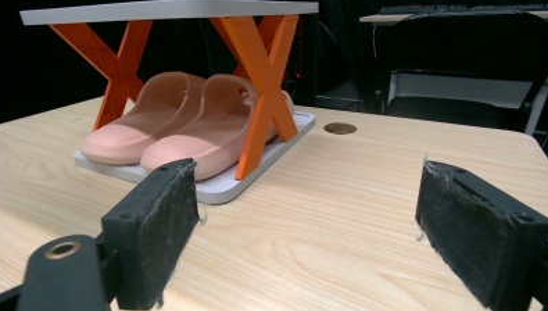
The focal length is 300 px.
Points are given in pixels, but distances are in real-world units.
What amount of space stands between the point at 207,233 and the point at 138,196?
0.19m

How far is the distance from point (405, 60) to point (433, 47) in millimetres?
92

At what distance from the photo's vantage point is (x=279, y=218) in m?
0.27

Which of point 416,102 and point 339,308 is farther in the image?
point 416,102

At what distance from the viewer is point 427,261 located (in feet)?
0.70

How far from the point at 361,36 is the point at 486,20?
4.368 feet

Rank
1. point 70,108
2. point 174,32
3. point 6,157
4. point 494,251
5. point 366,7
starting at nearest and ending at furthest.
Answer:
1. point 494,251
2. point 6,157
3. point 70,108
4. point 174,32
5. point 366,7

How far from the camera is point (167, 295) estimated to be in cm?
20.0

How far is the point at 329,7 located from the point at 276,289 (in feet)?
6.95

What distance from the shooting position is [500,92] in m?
1.50

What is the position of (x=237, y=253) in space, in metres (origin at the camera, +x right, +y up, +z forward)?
(-0.027, -0.075, 0.231)

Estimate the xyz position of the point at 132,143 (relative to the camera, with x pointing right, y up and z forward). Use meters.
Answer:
(-0.159, 0.013, 0.341)

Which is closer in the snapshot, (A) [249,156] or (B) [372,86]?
(A) [249,156]

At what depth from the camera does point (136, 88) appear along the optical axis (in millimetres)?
443

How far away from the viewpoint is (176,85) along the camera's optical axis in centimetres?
43.5

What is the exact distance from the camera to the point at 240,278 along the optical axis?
0.21 metres

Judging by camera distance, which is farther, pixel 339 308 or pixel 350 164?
pixel 350 164

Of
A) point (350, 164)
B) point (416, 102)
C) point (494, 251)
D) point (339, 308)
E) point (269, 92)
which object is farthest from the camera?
point (416, 102)

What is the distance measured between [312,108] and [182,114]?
0.796 ft

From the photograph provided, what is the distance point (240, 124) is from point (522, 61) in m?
0.87

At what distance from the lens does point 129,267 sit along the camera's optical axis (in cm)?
6.5

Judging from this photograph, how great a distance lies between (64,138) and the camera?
0.46m

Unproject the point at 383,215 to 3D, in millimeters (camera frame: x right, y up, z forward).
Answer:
(97, -53, 263)
